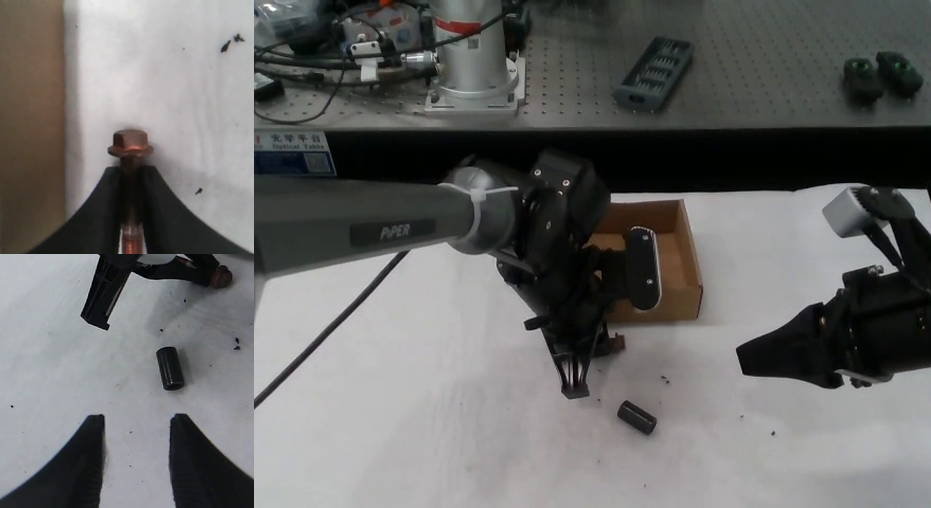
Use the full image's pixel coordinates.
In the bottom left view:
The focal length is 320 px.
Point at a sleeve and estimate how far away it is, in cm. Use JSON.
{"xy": [169, 368], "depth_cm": 26.6}
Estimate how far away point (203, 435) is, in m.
0.10
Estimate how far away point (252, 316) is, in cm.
26.0
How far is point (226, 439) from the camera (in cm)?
23.7
